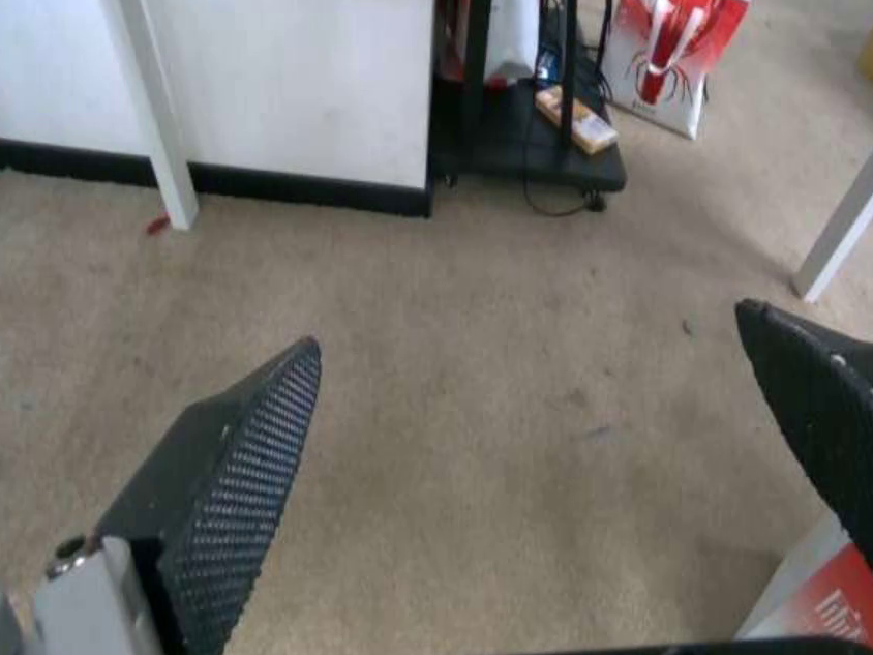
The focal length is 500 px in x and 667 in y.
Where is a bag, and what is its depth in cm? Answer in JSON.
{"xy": [681, 8], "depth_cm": 117.2}
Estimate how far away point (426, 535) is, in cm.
63.4
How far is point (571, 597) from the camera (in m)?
0.616
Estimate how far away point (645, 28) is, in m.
1.214
